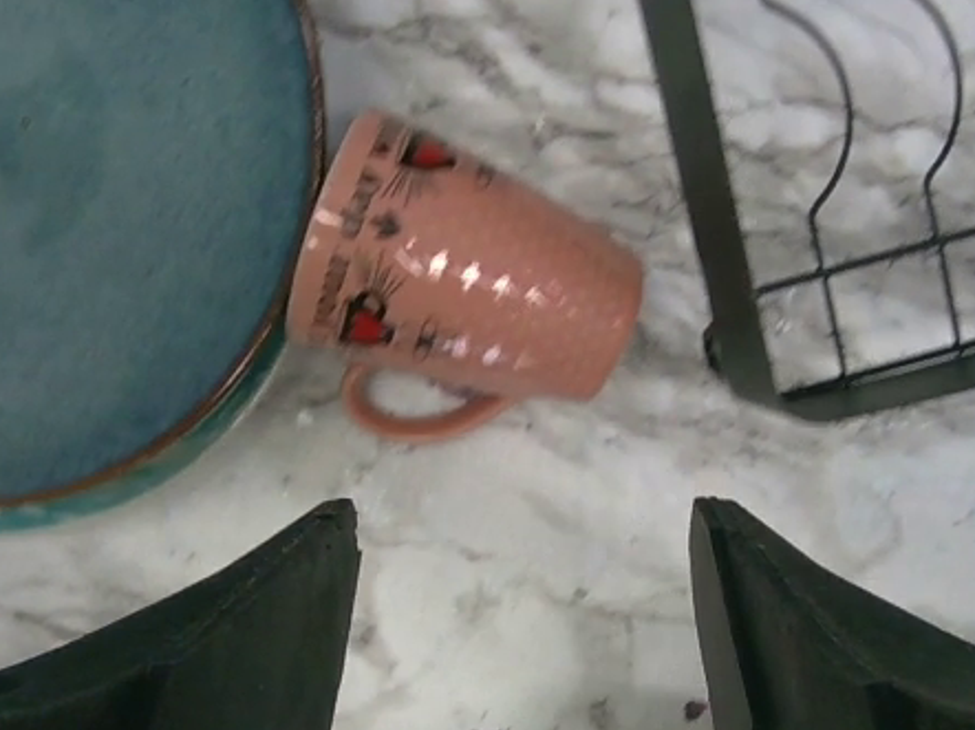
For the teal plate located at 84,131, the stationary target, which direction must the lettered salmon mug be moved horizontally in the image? left
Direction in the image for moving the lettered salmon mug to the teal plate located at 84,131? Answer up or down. up
